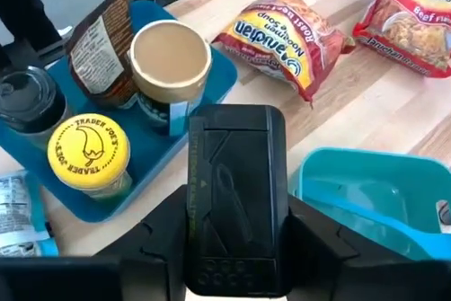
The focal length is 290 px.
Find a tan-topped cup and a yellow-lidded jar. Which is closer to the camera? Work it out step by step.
Tan-topped cup: at (172, 56), depth ≈ 21.0 cm
Yellow-lidded jar: at (86, 148), depth ≈ 18.1 cm
Comparison: 18.1 < 21.0
Closer: yellow-lidded jar
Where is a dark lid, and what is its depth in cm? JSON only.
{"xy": [26, 95], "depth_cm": 19.0}
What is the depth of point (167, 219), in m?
0.076
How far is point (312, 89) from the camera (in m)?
0.324
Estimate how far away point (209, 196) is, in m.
0.083
